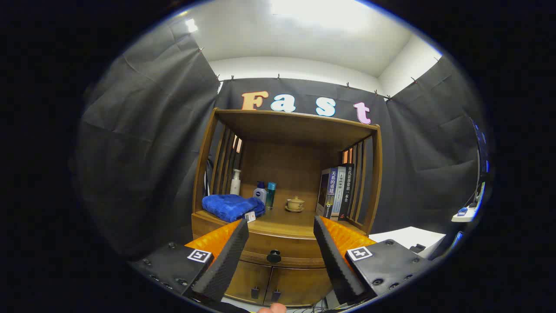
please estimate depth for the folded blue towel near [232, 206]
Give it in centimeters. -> The folded blue towel near [232, 206] is at a depth of 39.8 cm.
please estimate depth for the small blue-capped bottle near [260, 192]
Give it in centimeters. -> The small blue-capped bottle near [260, 192] is at a depth of 66.7 cm.
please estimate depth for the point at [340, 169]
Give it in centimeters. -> The point at [340, 169] is at a depth of 55.2 cm.
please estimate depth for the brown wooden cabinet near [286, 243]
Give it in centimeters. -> The brown wooden cabinet near [286, 243] is at a depth of 34.1 cm.
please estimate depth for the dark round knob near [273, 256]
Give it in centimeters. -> The dark round knob near [273, 256] is at a depth of 30.4 cm.
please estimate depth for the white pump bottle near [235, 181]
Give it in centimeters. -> The white pump bottle near [235, 181] is at a depth of 66.0 cm.
